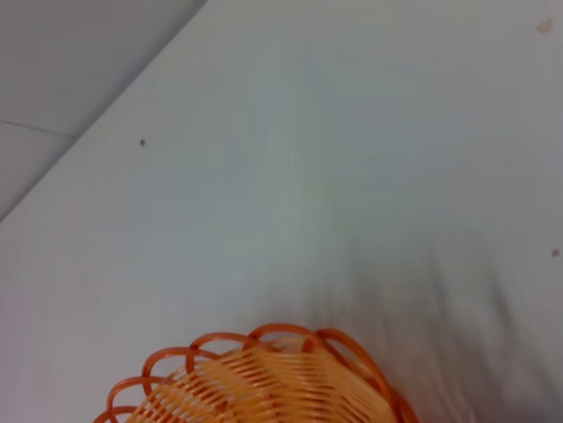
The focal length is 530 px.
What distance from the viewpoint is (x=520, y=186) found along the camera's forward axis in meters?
0.192

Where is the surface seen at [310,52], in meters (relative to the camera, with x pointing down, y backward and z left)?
(-0.084, -0.282, -0.012)

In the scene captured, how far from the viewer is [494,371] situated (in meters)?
0.191

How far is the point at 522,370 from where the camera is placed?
18.4 cm

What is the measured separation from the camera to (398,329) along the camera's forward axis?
221 mm

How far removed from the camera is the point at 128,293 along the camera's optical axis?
391mm

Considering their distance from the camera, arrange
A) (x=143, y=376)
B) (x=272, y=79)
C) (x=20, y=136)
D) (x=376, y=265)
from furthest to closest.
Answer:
1. (x=20, y=136)
2. (x=143, y=376)
3. (x=272, y=79)
4. (x=376, y=265)

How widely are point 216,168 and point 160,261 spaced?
82 millimetres

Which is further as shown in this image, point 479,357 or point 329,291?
point 329,291

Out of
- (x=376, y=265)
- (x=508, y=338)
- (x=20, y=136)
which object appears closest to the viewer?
(x=508, y=338)

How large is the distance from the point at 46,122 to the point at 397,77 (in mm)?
346

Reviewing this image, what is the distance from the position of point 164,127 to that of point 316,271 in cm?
18.5

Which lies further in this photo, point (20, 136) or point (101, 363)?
point (20, 136)

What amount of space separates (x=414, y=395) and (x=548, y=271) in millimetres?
71

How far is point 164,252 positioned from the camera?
363 millimetres

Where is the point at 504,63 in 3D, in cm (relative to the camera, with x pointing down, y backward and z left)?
(-5.6, -20.3, -8.2)

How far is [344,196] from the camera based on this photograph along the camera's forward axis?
0.252m

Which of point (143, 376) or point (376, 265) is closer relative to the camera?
point (376, 265)

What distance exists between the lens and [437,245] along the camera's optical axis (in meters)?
0.213

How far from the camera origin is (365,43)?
0.255 m

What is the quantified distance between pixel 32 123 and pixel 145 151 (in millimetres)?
137

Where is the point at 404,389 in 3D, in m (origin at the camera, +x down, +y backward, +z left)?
(0.071, -0.216, -0.047)

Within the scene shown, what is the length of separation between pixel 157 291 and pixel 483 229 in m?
0.233
